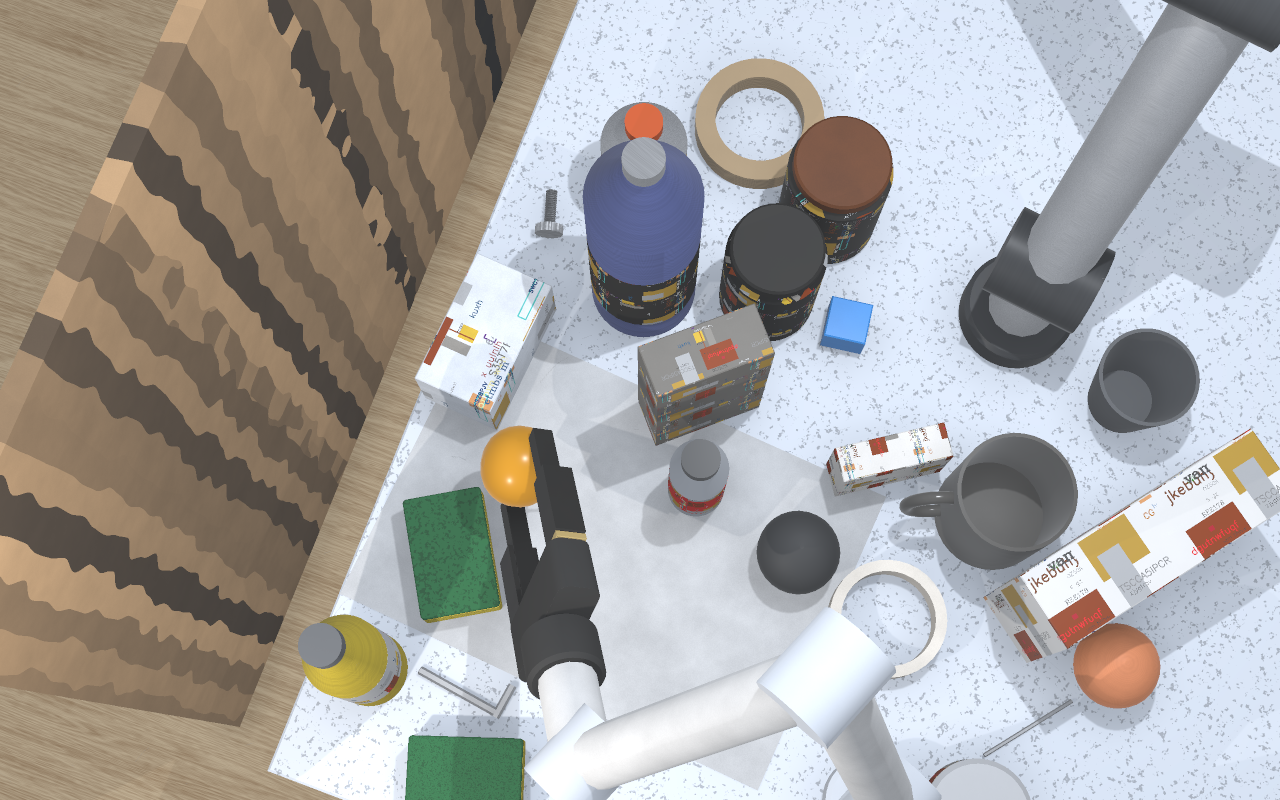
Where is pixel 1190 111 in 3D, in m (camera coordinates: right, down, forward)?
(0.355, -0.186, 1.140)

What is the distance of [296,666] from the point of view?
224.1 centimetres

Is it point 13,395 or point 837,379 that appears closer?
point 13,395

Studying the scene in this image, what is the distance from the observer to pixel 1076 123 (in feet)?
5.021

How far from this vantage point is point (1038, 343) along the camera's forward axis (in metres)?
1.451

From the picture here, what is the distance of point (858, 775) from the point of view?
3.681ft

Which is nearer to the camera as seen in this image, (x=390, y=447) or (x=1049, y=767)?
(x=1049, y=767)

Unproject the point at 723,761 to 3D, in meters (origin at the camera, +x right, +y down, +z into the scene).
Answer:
(0.067, 0.289, 1.412)

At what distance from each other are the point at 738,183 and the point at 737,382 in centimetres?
24.1

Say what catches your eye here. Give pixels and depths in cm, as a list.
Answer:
- jar (840, 181): 137.0 cm
- hex key (469, 696): 141.8 cm

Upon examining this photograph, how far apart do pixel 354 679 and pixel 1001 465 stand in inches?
22.00

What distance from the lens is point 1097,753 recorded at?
1.413 m

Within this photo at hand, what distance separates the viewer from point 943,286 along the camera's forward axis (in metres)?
1.498

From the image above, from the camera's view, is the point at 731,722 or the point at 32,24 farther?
the point at 32,24

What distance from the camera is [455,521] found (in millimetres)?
1421

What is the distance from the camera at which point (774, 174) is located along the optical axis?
4.906 ft

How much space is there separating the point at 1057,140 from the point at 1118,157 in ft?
1.125

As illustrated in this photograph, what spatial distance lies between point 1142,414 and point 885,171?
1.023 ft
